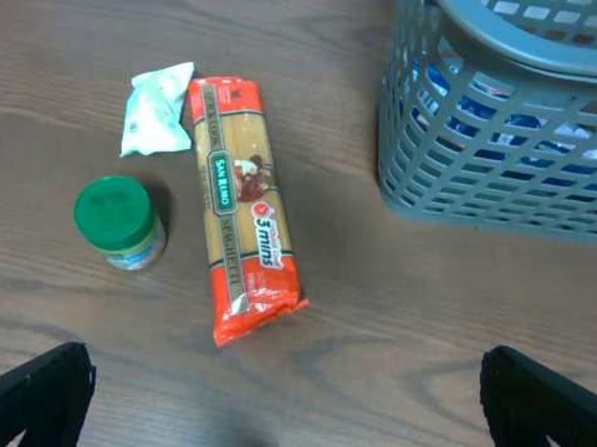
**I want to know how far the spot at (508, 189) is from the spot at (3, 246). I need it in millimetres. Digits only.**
505

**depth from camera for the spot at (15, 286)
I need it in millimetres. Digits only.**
391

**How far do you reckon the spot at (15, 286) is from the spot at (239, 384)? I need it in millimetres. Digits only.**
244

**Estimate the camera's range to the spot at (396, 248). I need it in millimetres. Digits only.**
456

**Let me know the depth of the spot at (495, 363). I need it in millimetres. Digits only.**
90

